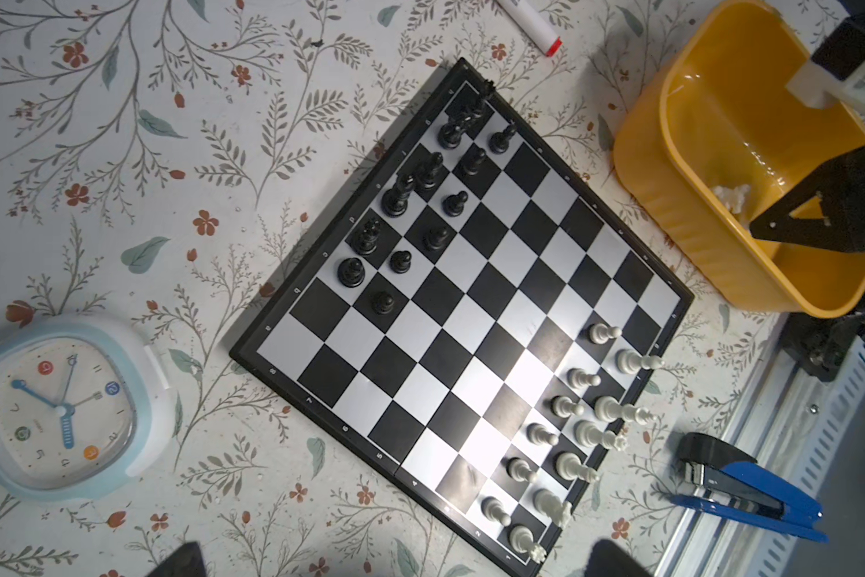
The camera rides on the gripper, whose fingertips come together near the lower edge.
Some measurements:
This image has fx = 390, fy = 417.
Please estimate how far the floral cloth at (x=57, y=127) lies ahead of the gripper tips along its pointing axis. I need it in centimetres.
23.5
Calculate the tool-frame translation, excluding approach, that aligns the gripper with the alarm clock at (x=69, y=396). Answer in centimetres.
19.3 to the left, 4.4 down
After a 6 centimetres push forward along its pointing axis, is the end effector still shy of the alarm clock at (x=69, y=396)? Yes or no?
yes
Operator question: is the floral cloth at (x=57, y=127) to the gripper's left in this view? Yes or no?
yes
